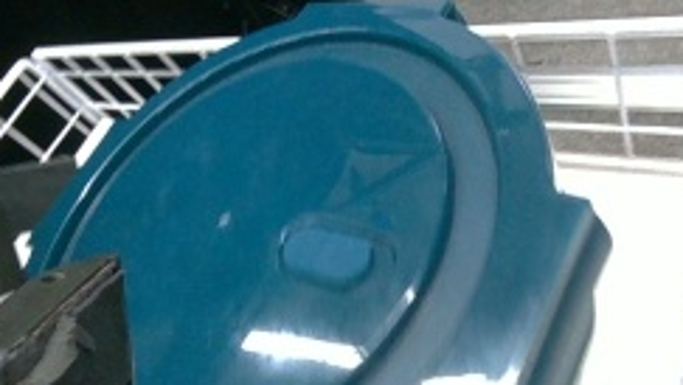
Query: Say the depth of point column 184, row 18. Use mm.
Result: 1512 mm
Query: Is point column 392, row 9 more distant from the camera than 300 mm? Reply YES or NO.
Result: NO
Query: At what distance from the camera does point column 524, row 248 appear? Use mm.
Result: 112 mm
Query: Tell me the distance between the camera and point column 501, row 68. Use mm.
Result: 137 mm
Query: Could you estimate how far point column 667, row 7 is from the camera? Use mm.
Result: 1419 mm
